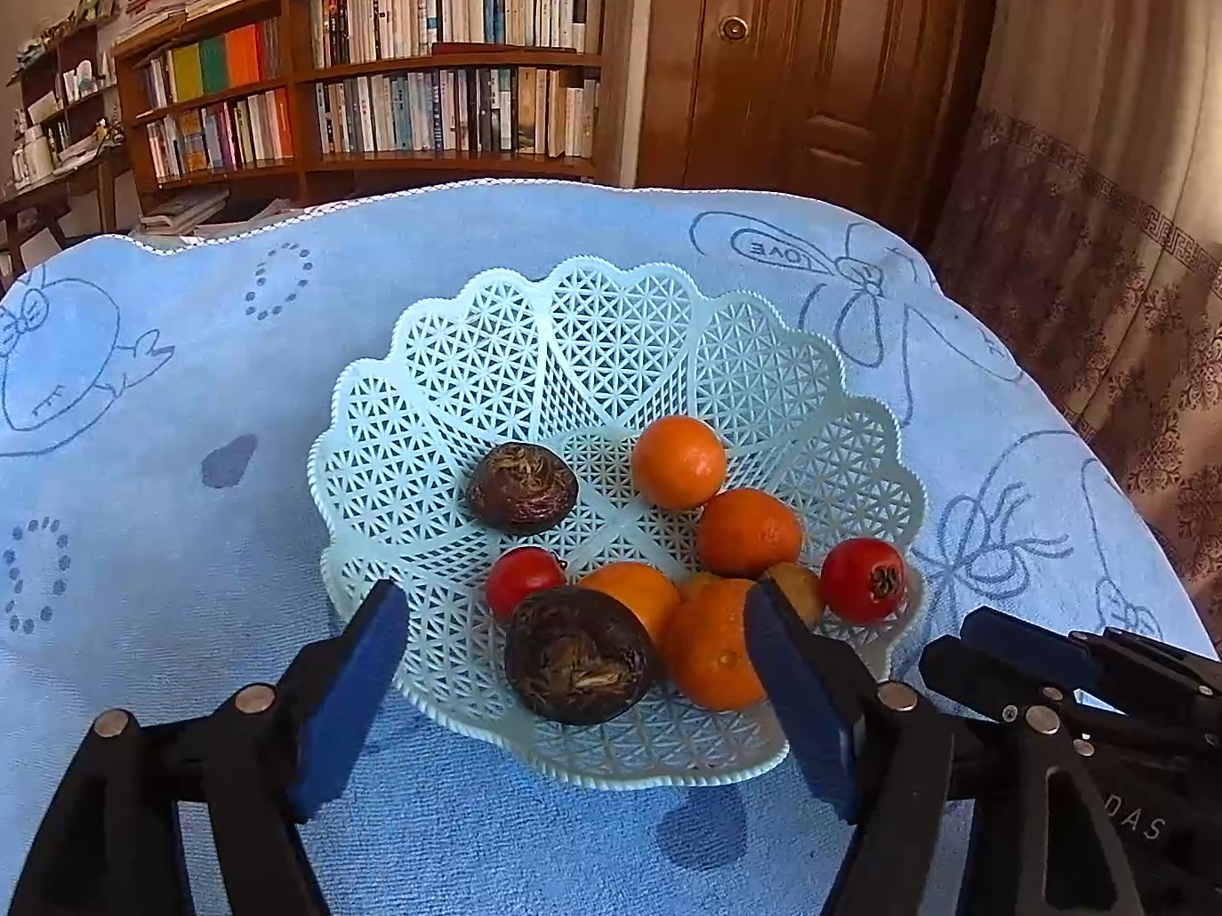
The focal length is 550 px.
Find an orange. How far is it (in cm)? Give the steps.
Pixel: (678, 455)
Opposite edges: (631, 462), (726, 462)
Span in pixels = 726 − 631 = 95 px
Real span ≈ 3.6 cm
Depth = focal length × real span ÷ span in pixels = 550 × 3.6 ÷ 95 = 20.8 cm
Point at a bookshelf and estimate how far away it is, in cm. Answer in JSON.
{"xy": [312, 174], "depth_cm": 125.9}
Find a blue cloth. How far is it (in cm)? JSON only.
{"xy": [134, 508], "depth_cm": 20.2}
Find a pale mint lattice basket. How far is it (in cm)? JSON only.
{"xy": [569, 359], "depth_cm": 25.3}
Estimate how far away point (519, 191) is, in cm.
40.2
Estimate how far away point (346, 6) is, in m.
0.931
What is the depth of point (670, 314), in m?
0.250
